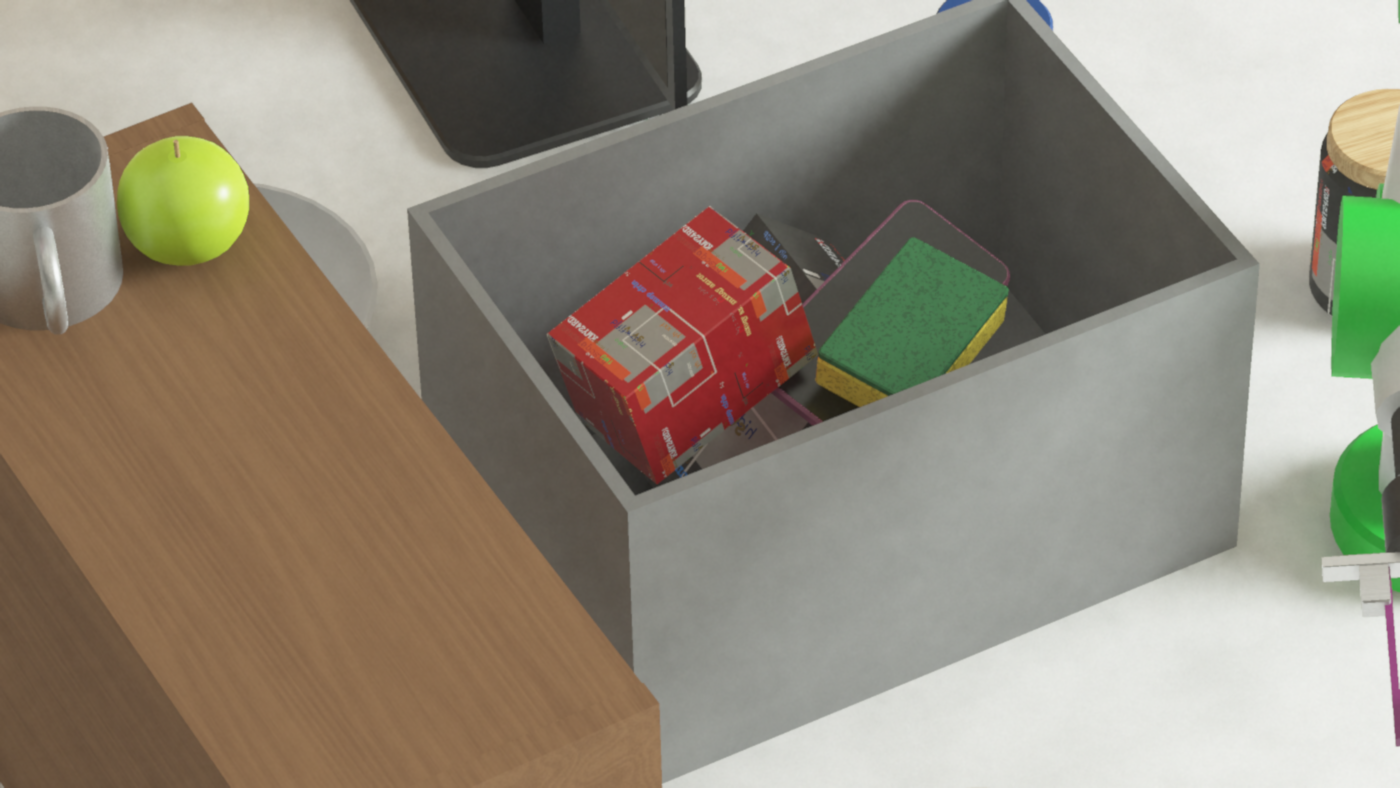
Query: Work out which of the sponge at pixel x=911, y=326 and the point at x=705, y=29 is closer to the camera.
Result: sponge at pixel x=911, y=326
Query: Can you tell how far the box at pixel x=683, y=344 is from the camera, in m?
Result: 2.77
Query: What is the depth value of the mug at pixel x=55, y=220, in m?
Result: 2.57
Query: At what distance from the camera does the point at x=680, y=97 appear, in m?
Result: 3.01
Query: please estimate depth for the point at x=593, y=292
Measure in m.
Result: 2.95
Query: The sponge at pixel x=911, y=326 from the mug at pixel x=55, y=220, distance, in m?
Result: 0.50
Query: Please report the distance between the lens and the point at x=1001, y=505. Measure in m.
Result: 2.83
